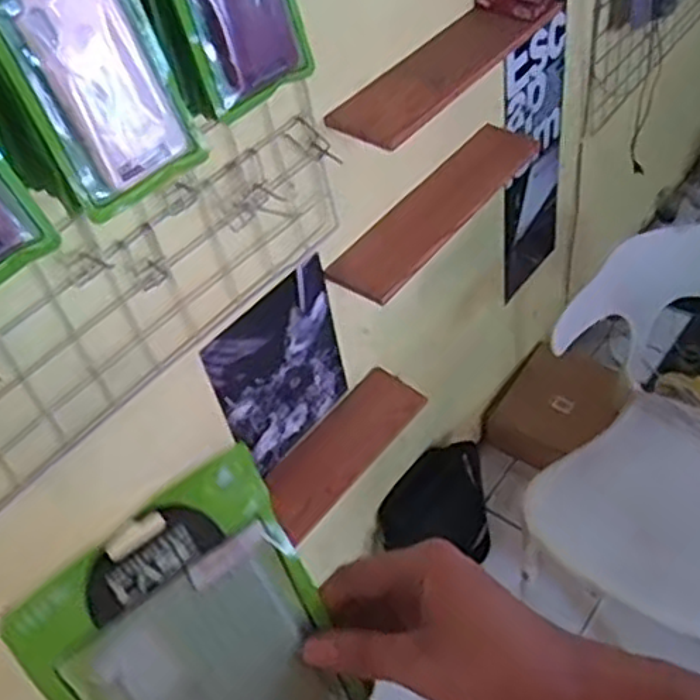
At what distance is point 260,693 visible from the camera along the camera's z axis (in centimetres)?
39.1

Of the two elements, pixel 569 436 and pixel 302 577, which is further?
pixel 569 436

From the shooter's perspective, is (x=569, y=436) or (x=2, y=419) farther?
(x=569, y=436)

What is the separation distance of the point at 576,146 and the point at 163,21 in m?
1.142

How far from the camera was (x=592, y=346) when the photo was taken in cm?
188.6

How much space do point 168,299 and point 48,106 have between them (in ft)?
1.063

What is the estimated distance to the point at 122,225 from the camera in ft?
2.633

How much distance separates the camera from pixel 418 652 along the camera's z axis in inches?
15.38

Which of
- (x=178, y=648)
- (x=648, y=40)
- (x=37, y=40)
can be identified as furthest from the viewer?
(x=648, y=40)

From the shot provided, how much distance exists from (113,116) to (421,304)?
1061 millimetres

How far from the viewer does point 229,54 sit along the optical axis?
666 millimetres

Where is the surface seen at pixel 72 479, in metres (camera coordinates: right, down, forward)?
(-0.278, 0.128, 0.891)

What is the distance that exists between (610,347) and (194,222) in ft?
4.142

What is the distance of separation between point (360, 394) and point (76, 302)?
0.547 metres

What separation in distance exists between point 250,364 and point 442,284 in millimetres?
672

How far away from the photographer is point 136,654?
360 millimetres

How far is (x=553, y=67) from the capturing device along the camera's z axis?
4.418ft

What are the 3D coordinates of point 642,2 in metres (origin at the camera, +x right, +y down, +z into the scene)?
(0.540, -0.643, 1.433)

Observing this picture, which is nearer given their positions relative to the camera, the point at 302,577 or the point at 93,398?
the point at 302,577

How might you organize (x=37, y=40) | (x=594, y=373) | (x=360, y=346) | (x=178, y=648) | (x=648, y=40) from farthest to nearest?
(x=594, y=373), (x=648, y=40), (x=360, y=346), (x=37, y=40), (x=178, y=648)

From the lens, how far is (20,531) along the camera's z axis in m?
0.873

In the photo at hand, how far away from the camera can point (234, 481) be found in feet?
1.255

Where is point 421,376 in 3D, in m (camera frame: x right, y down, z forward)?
(0.146, 0.051, 1.672)
